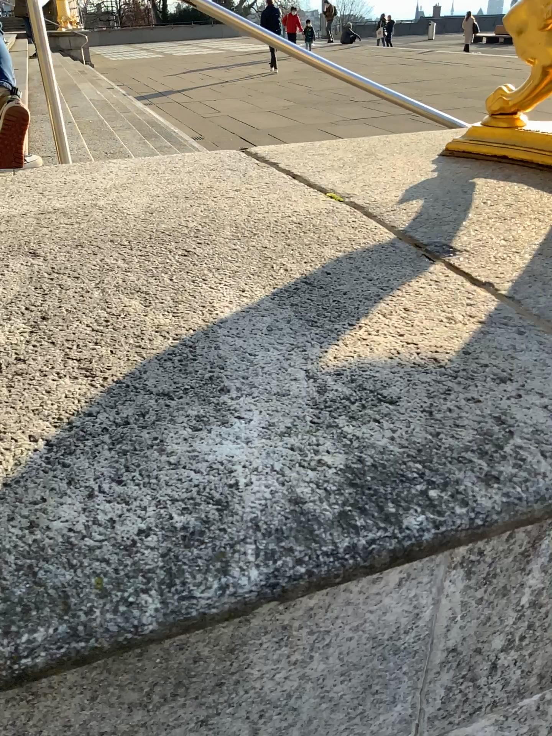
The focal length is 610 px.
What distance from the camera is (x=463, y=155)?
1.47 m

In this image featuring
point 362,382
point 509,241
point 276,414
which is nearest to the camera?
point 276,414

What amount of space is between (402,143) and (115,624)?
1548 mm

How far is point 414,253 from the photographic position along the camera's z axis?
888mm

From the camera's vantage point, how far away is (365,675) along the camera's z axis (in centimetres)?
72

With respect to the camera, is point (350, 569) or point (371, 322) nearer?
point (350, 569)

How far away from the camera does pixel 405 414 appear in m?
0.56

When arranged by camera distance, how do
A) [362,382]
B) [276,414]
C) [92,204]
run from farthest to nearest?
[92,204], [362,382], [276,414]

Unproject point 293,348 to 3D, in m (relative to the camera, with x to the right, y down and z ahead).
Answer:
(0.02, -0.01, 0.66)

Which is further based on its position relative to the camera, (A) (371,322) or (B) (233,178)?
(B) (233,178)

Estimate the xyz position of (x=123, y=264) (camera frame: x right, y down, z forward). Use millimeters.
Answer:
(-213, -135, 860)

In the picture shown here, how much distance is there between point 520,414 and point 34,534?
0.42 m

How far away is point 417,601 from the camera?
69cm

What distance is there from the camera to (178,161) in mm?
1517

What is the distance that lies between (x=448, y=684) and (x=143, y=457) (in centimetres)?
57

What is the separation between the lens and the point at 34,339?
690 millimetres

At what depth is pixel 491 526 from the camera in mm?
464

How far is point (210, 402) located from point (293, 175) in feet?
2.94

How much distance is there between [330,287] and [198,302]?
0.17 metres

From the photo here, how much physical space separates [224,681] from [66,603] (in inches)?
12.1

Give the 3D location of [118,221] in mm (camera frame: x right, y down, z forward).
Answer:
(-268, -237, 1042)

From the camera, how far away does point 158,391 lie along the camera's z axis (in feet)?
1.94

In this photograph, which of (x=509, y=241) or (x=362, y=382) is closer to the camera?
(x=362, y=382)
